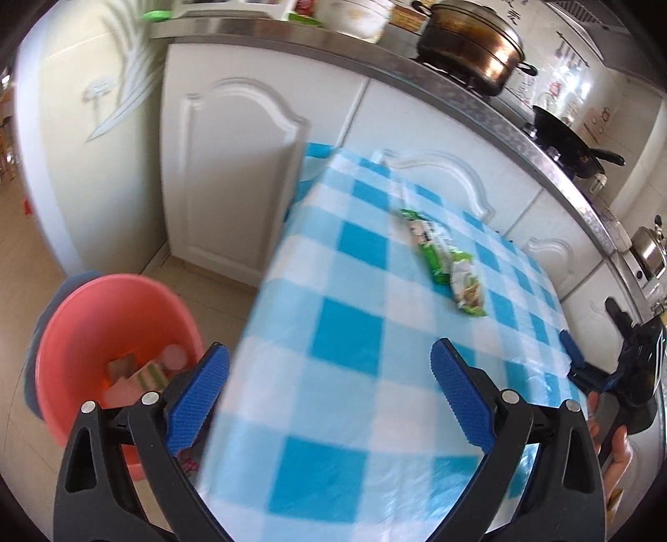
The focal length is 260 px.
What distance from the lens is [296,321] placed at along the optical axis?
0.597 ft

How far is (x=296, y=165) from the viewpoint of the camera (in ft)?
1.488

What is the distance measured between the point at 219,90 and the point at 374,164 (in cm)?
32.5

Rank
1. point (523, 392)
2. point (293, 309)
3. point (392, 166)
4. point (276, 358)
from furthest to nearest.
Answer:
1. point (392, 166)
2. point (523, 392)
3. point (293, 309)
4. point (276, 358)

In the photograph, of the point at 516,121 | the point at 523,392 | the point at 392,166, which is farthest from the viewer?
the point at 516,121

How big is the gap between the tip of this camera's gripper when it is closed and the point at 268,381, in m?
0.054

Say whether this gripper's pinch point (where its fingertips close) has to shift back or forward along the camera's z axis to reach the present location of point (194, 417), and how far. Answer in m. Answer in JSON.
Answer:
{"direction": "back", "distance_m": 0.062}

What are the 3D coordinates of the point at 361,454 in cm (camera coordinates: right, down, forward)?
(2.0, 11.8, 13.4)

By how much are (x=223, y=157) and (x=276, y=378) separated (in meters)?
0.468

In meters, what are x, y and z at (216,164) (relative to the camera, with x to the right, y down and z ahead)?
(-0.239, -0.228, 0.469)

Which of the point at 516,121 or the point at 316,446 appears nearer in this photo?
the point at 316,446

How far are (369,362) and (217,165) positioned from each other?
49.0 centimetres

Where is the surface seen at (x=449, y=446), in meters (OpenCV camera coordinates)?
(0.095, 0.138, 0.152)

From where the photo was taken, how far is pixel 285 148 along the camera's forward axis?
430 millimetres

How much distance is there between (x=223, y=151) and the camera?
0.445 meters

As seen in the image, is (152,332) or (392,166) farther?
(392,166)

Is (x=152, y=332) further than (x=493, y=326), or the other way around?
(x=152, y=332)

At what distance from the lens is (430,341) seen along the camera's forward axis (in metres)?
0.213

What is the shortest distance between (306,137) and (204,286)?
2.009 ft

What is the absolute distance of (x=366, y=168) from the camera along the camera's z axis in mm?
397

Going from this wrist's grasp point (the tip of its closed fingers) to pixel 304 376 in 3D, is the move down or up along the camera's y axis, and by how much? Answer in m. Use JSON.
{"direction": "down", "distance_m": 0.034}

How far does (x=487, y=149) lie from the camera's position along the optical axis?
35.8cm

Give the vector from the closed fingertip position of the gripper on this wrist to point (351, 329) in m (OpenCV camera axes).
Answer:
(0.017, 0.009, 0.063)

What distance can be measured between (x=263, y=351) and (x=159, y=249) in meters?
0.808

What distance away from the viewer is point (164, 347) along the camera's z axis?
30.3cm

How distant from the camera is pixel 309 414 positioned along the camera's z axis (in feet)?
0.467

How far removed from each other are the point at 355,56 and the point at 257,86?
176 millimetres
